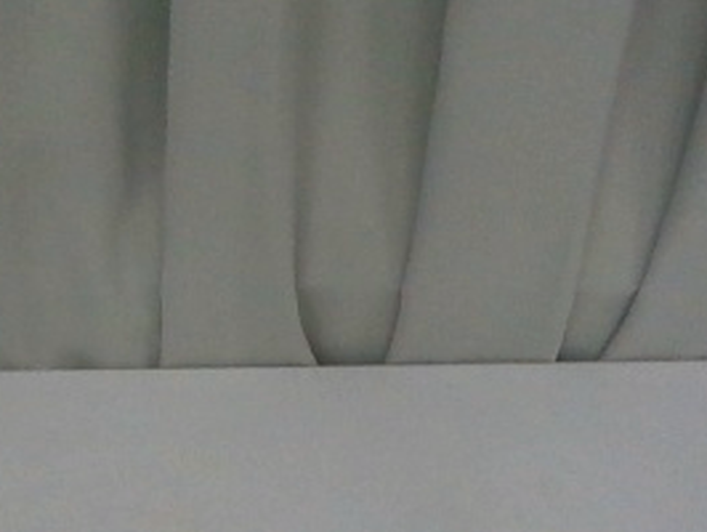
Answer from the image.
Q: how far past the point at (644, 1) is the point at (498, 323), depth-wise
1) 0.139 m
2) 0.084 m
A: 2
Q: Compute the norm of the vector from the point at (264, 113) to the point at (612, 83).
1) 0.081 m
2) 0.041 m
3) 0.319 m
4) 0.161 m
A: 4
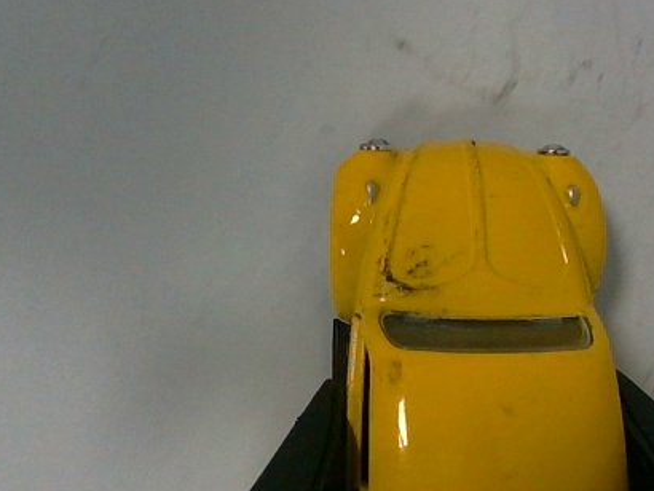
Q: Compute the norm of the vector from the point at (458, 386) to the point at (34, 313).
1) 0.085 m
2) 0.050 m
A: 1
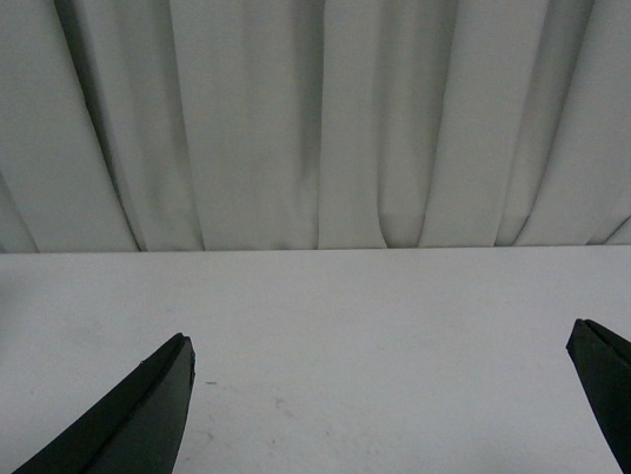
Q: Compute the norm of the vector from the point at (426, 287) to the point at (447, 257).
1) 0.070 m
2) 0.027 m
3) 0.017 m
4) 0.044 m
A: 1
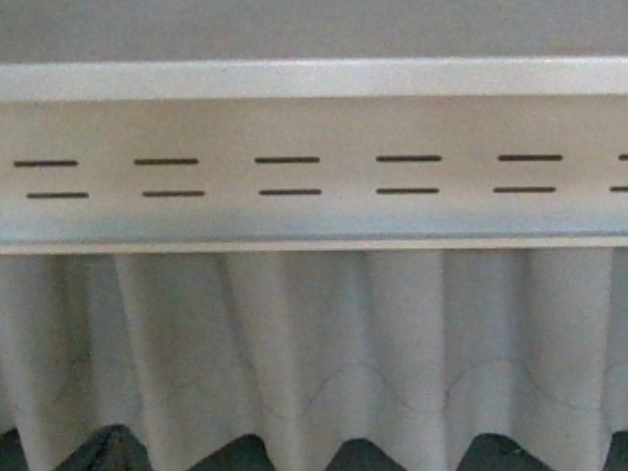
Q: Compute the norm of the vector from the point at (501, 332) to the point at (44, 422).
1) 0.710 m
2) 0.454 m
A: 2
